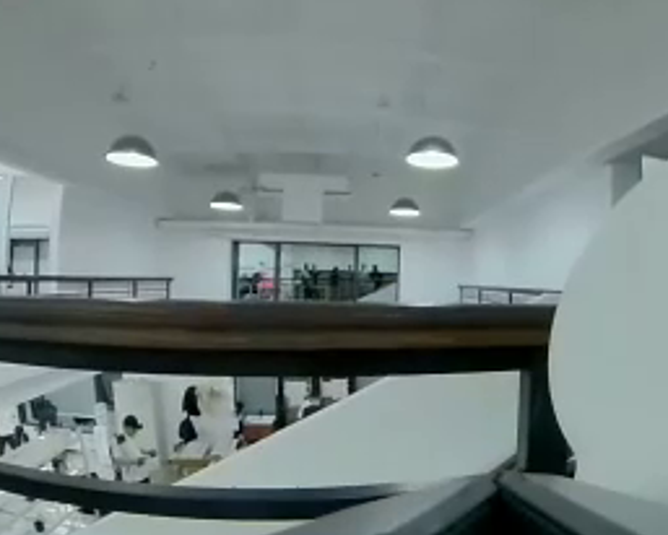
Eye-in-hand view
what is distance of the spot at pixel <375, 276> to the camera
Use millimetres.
Depth: 6398 millimetres.
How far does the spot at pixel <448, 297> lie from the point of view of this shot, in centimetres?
Approximately 614.6 centimetres.
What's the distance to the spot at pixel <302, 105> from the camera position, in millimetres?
Somewhere near 5403 millimetres.
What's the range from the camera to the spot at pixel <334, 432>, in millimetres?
The depth is 1909 millimetres.
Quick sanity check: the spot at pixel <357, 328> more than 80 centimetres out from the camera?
no
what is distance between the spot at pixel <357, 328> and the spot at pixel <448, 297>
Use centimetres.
The distance is about 601.1 centimetres.
